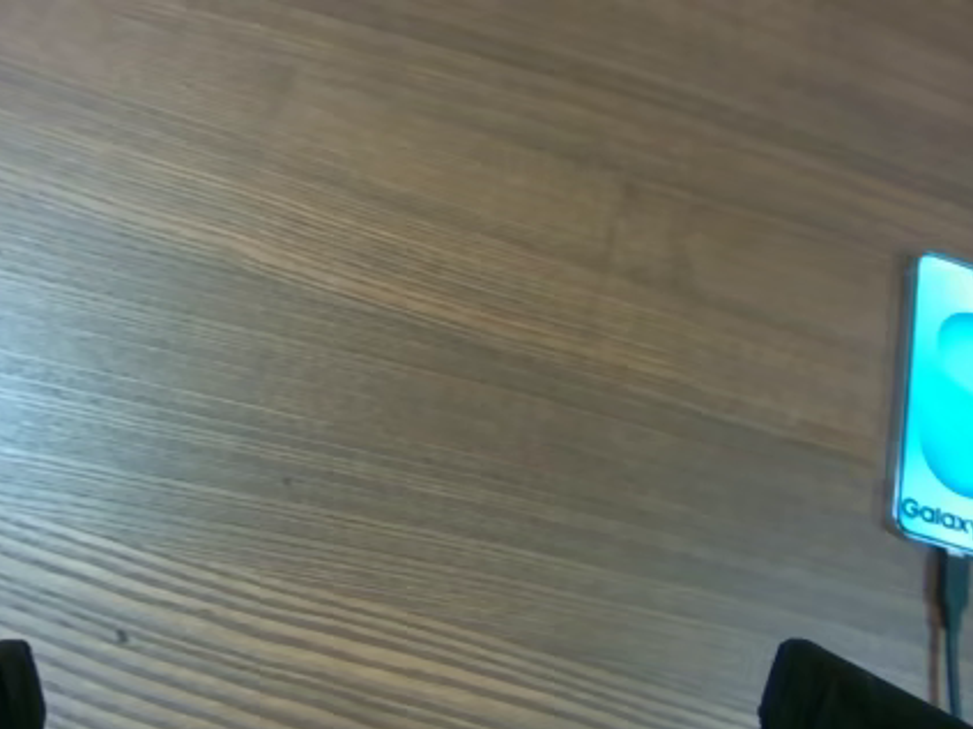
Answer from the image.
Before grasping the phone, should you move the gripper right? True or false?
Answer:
true
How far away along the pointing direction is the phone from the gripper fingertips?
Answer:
243 millimetres
